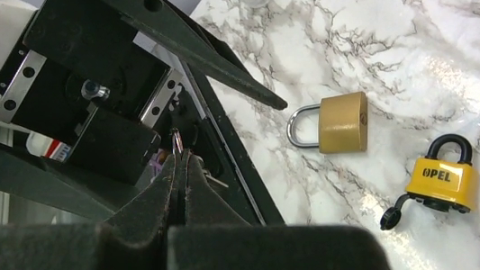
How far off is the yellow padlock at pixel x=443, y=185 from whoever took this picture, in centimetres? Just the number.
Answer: 29.2
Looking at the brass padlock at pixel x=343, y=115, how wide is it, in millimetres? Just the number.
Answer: 65
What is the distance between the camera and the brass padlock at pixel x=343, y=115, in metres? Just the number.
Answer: 0.387
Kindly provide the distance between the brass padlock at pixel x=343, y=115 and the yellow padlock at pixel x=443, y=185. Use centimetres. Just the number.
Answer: 12.0
